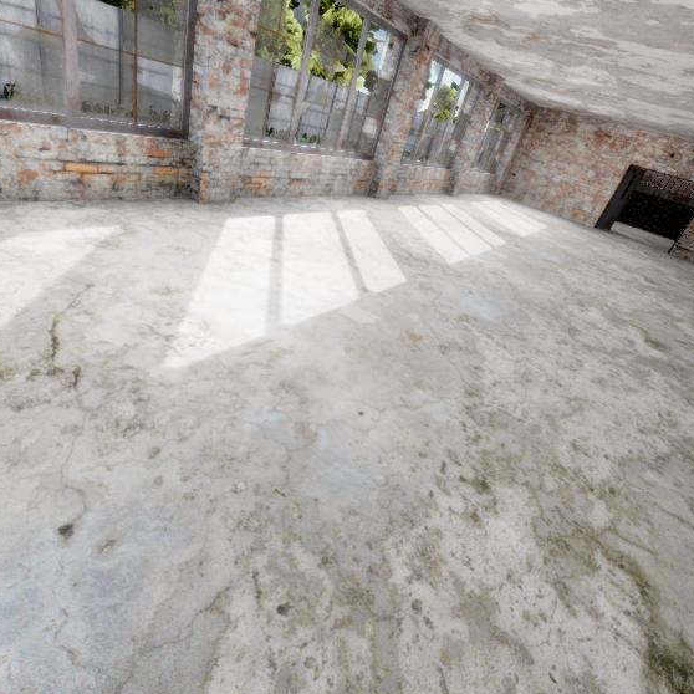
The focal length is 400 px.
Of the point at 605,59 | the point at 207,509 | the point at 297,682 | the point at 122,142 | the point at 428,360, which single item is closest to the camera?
the point at 297,682

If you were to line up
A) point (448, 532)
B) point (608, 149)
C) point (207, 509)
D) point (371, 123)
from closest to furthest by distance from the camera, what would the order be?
1. point (207, 509)
2. point (448, 532)
3. point (371, 123)
4. point (608, 149)

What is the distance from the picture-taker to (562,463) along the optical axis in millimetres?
2614

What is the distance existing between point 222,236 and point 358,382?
259cm

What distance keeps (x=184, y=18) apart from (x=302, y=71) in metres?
1.96

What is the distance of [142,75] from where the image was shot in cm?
1666

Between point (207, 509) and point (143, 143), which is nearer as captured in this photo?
point (207, 509)

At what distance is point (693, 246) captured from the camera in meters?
13.2

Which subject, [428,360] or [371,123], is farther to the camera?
[371,123]

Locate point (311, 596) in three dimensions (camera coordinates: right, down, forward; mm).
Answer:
(-135, 925, 1526)

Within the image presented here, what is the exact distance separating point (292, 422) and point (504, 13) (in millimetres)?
6616

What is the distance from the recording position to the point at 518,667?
1.54 metres

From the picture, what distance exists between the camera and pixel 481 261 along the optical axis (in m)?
6.32

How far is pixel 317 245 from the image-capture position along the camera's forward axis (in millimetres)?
4897

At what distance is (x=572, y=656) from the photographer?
163cm

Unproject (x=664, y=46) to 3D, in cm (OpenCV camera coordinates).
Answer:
(410, -390, 514)

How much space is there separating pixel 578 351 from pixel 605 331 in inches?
43.4

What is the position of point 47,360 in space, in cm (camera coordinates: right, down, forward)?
(-163, 7, 211)

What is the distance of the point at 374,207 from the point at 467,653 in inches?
289

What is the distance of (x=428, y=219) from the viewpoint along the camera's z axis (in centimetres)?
808

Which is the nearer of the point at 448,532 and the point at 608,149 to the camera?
the point at 448,532

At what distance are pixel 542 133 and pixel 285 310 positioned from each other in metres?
15.4

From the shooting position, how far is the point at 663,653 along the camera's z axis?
1.75m
